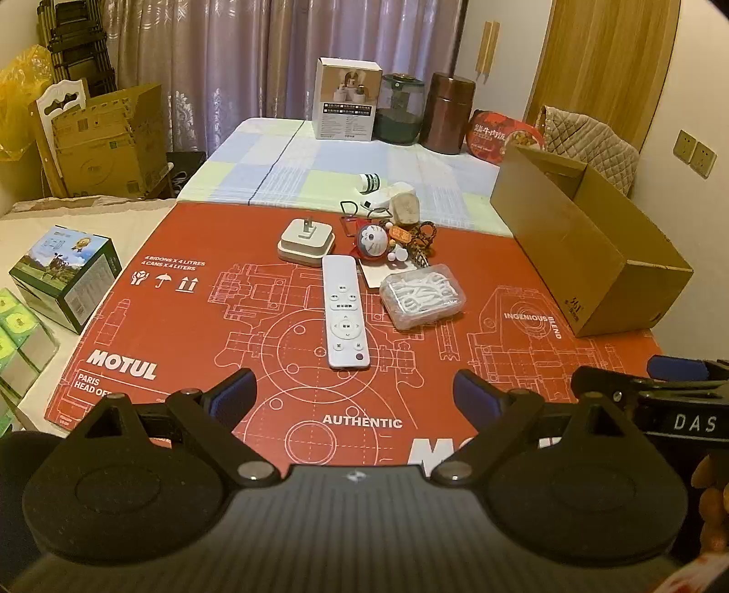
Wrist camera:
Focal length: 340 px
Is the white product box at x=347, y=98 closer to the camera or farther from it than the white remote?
Farther.
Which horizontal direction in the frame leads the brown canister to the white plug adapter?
Left.
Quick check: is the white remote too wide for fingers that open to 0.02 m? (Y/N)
Y.
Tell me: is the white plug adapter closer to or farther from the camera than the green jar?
Closer.
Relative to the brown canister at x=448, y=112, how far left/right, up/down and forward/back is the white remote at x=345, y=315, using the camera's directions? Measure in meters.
Left 0.226 m, down 0.443 m and back 0.352 m.
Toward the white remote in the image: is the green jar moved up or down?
Down.
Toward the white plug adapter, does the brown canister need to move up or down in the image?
Down.
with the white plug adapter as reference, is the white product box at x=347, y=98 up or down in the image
Up.
